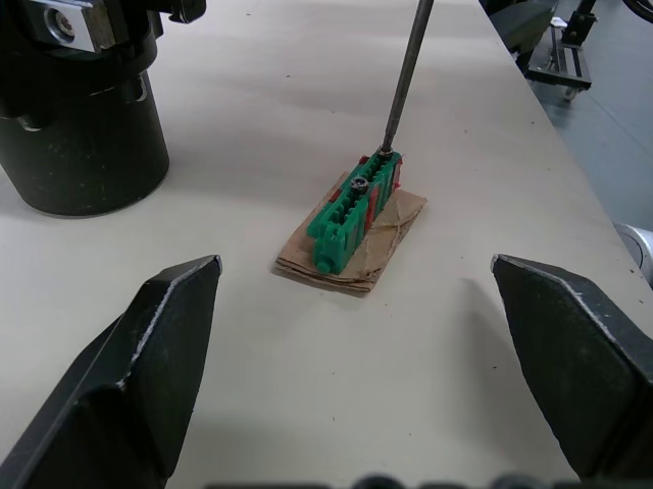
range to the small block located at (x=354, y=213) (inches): 4
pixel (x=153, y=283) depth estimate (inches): 3
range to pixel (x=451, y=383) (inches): 3
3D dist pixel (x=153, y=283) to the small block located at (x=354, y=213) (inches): 2
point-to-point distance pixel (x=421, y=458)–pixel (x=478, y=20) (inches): 11
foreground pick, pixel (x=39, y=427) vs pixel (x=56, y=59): pixel (x=39, y=427)
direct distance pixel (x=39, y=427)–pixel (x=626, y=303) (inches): 5
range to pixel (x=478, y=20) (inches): 11
